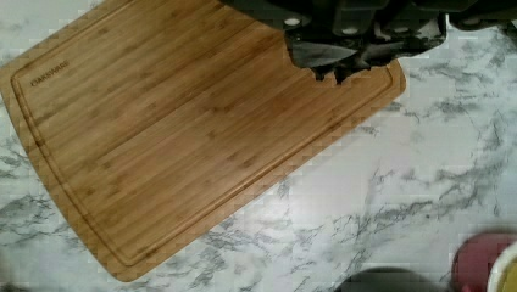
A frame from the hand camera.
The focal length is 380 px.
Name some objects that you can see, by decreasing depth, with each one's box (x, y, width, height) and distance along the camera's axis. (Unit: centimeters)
- wooden cutting board: [0, 0, 405, 281]; 43.1 cm
- red bowl: [452, 234, 65, 58]; 39.3 cm

